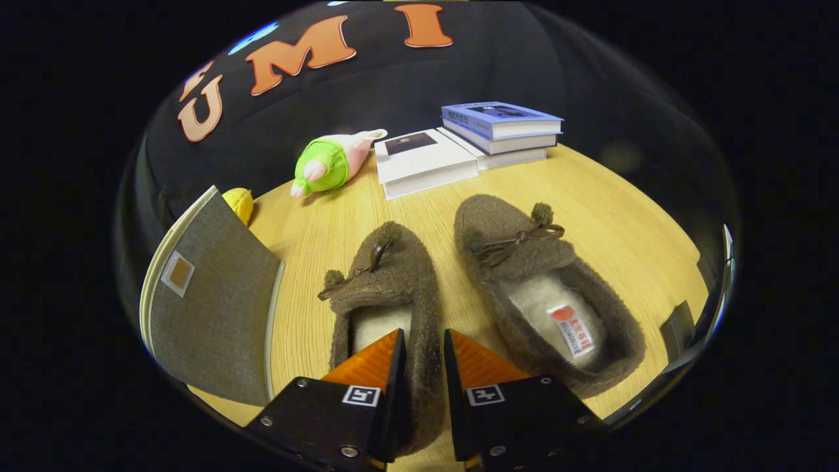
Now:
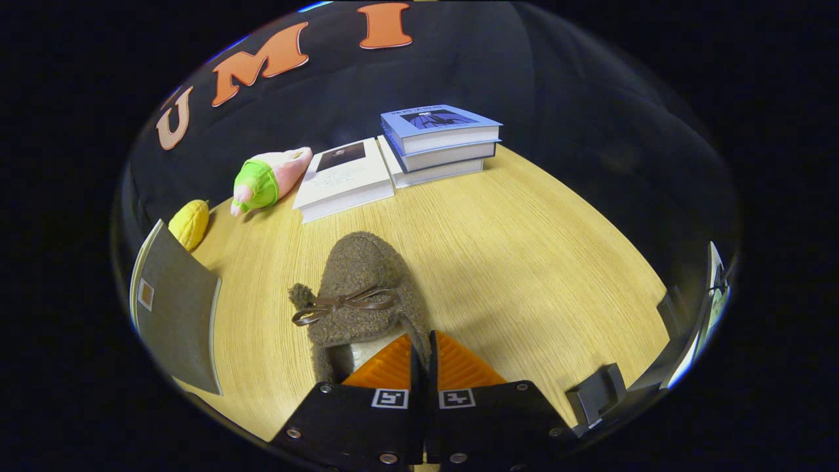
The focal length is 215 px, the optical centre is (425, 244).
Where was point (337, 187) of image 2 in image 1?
[423, 166]
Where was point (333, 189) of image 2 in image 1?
[419, 167]
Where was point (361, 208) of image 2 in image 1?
[450, 186]
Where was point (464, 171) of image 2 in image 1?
[533, 158]
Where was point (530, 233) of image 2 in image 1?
[603, 207]
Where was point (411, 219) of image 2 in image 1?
[505, 194]
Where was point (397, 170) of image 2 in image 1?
[479, 153]
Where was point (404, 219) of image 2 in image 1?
[498, 195]
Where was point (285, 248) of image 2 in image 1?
[373, 223]
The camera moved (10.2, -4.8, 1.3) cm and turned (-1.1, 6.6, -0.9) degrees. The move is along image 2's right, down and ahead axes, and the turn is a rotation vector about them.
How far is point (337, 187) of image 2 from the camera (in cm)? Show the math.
Match in image 1: (423, 166)
Lens distortion: too large to triangulate
Estimated depth: about 30.6 cm
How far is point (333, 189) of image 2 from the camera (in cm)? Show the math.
Match in image 1: (419, 167)
Lens distortion: too large to triangulate
Estimated depth: about 30.3 cm
